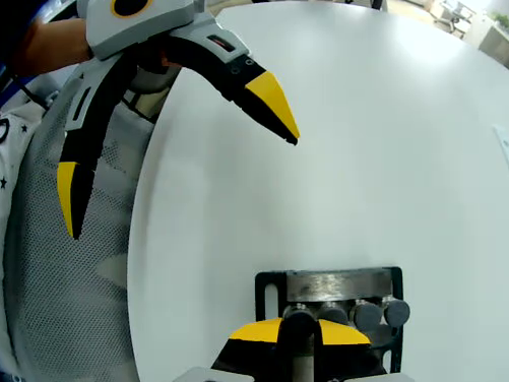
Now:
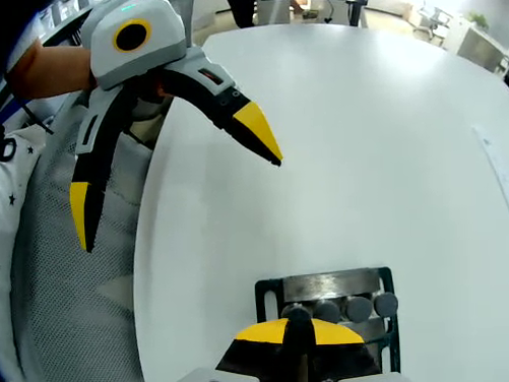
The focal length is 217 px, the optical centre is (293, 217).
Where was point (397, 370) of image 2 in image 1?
[398, 372]
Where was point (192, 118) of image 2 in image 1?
[199, 89]
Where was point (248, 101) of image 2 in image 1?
[263, 70]
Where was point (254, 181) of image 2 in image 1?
[262, 162]
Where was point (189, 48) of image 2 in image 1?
[198, 14]
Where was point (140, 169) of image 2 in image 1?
[141, 144]
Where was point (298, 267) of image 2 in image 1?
[304, 260]
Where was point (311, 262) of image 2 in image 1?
[318, 255]
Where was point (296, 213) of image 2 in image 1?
[305, 201]
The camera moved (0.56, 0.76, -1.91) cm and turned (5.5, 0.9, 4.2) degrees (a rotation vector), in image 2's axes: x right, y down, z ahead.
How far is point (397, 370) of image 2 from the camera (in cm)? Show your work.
Match in image 1: (398, 372)
Lens distortion: too large to triangulate
Depth ≈ 16.2 cm
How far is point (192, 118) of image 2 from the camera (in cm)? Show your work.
Match in image 1: (199, 89)
Lens distortion: too large to triangulate
Depth ≈ 28.9 cm
